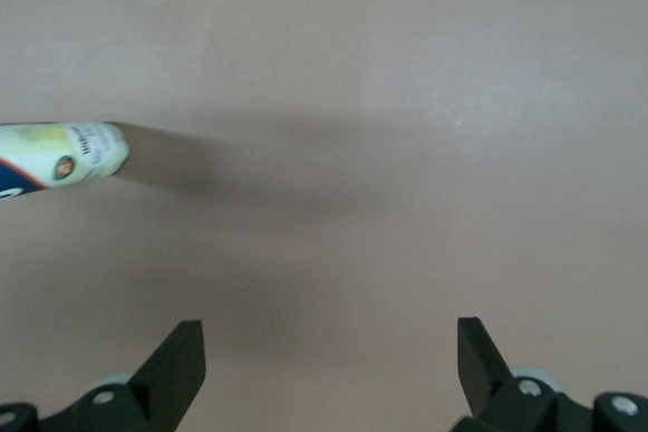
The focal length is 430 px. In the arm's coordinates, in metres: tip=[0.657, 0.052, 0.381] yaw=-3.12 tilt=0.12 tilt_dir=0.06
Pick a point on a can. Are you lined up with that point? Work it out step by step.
Can: at (42, 155)
Where the gripper would land: (385, 178)
Error right in the image ≈ -0.335 m
Error up in the image ≈ 0.044 m
Image right, in the arm's axes = (cos(yaw), sin(yaw)) = (cos(-3.12), sin(-3.12)) = (-1.000, -0.022)
Image up, in the arm's axes = (-sin(yaw), cos(yaw)) = (0.022, -1.000)
Move = error right * image right + error up * image up = -0.335 * (-1.000, -0.022) + 0.044 * (0.022, -1.000) = (0.336, -0.037) m
Goal = tip + move = (0.657, 0.052) + (0.336, -0.037) = (0.993, 0.015) m
Distance to move = sqrt(0.336^2 + (-0.037)^2) = 0.338 m
Lined up (within 0.02 m)? 0.338 >= 0.02, so no
